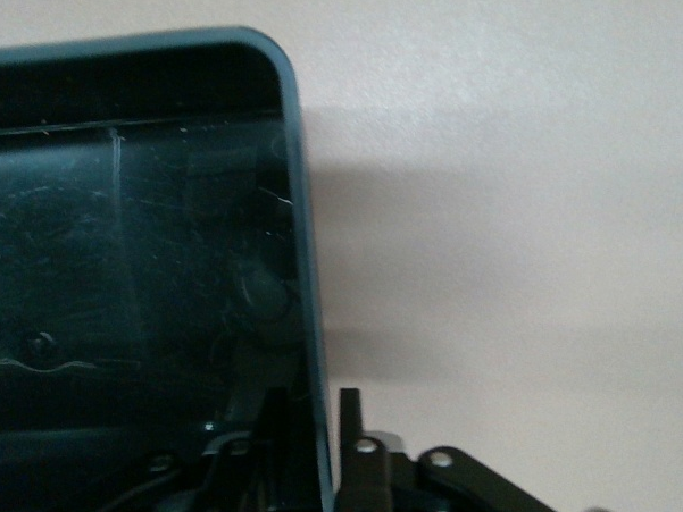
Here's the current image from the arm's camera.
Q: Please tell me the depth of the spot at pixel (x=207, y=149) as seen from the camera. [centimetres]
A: Close to 19 centimetres.
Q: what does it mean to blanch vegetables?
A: Boil briefly, then chill in ice water.
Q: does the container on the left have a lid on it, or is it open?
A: It's open at the top, with its inside in view.
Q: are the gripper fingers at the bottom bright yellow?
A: No, they're black.
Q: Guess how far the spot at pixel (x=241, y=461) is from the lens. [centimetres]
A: 11 centimetres, roughly.
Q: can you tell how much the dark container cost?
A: No, the photo doesn't show what it cost.
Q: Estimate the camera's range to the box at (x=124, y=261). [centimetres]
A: Depth: 20 centimetres.
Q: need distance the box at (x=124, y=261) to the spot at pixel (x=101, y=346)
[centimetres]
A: 4 centimetres or so.
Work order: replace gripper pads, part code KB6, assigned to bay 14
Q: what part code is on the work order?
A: The part code is KB6.
